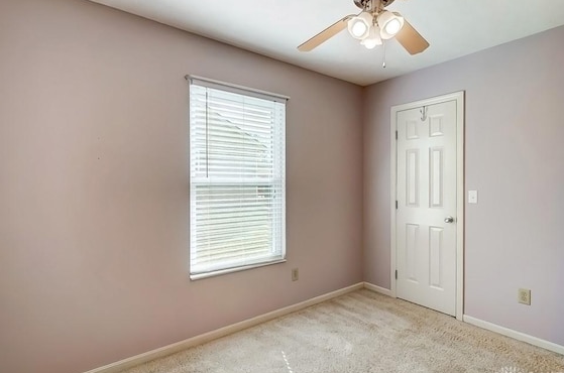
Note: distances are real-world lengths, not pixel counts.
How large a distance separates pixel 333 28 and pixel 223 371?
89.3 inches

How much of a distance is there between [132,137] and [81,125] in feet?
1.02

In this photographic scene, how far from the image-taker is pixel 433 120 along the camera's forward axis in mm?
3189

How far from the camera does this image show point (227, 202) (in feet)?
8.91

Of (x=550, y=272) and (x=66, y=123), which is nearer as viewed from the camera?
(x=66, y=123)

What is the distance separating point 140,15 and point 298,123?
1.62 metres

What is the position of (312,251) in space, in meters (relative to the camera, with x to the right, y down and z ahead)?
(0.32, 0.68, 3.38)

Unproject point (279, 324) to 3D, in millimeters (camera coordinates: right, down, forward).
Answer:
(-18, 1235, 2921)

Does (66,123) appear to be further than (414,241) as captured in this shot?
No

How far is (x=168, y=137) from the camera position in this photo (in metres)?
2.40

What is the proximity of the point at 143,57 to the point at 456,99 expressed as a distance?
2724mm

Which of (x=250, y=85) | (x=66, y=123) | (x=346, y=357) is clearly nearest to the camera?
(x=66, y=123)

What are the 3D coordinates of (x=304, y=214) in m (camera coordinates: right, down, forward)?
(0.23, 0.28, 3.30)

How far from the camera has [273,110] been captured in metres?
3.03

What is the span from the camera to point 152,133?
2.32 m

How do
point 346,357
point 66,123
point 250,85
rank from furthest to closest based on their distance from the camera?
1. point 250,85
2. point 346,357
3. point 66,123

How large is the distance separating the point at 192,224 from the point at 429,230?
2.32m

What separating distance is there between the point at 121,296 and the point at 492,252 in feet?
9.76

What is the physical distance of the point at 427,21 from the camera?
231cm

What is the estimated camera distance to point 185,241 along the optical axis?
8.16 ft

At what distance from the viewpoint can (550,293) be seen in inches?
96.9

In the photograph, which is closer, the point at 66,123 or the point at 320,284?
the point at 66,123

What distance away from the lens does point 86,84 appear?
206 cm
